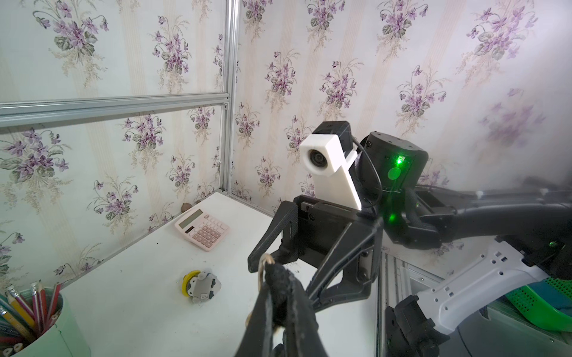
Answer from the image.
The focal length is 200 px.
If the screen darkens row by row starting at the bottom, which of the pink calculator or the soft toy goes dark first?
the soft toy

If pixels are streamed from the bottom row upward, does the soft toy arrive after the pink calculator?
no

